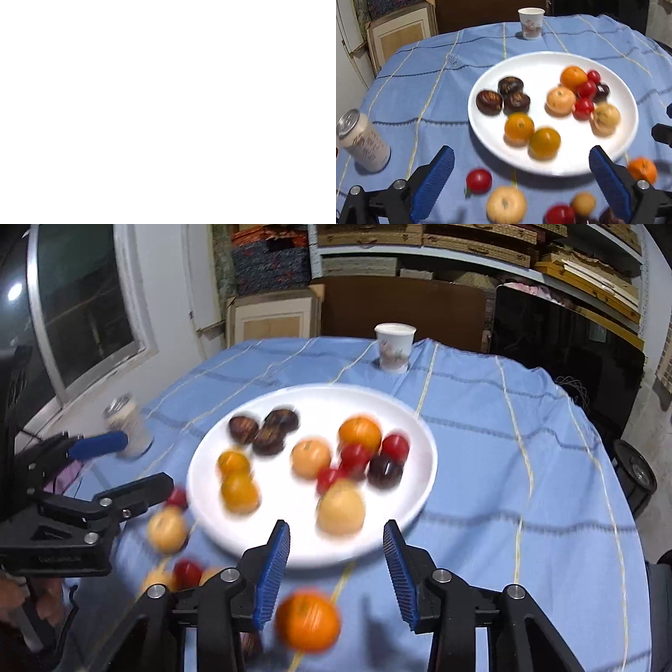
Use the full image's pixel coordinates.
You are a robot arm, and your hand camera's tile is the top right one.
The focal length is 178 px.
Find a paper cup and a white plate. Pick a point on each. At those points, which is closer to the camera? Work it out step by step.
Paper cup: pixel (531, 24), depth ≈ 45.0 cm
White plate: pixel (538, 67), depth ≈ 34.4 cm
Compare the depths: 34.4 < 45.0
Answer: white plate
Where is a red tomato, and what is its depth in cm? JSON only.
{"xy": [478, 181], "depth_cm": 17.7}
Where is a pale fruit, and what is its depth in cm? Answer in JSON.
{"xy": [605, 116], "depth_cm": 21.0}
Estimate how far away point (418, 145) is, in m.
0.23
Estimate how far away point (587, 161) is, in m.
0.20
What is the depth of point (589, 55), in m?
0.41
